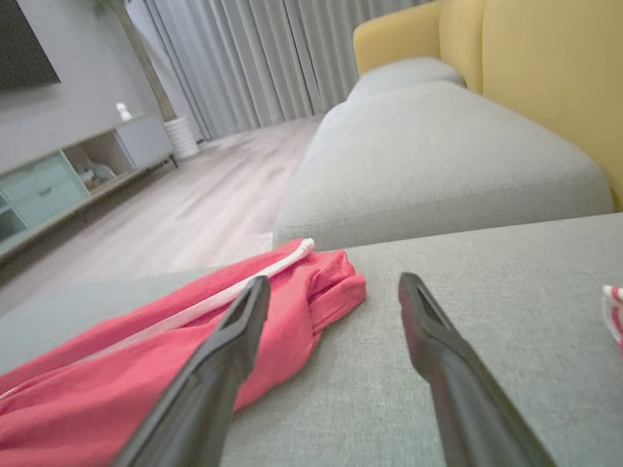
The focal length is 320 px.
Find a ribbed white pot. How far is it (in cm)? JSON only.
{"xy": [178, 127], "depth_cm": 295.8}
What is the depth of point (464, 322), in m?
0.227
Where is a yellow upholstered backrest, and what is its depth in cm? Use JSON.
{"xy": [619, 70], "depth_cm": 45.0}
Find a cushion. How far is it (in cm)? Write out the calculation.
Pixel: (429, 163)
Opposite edges: (294, 177), (566, 141)
Size in pixels = sqrt((566 - 294)**2 + (177 - 141)**2) = 274 px
Actual size ~ 51.2 cm
Distance = focal length * actual size / size in pixels = 320 * 51.2 / 274 = 59.8 cm
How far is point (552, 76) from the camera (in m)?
0.664
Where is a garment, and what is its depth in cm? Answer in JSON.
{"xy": [57, 412], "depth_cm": 17.8}
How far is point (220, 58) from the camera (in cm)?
327.1
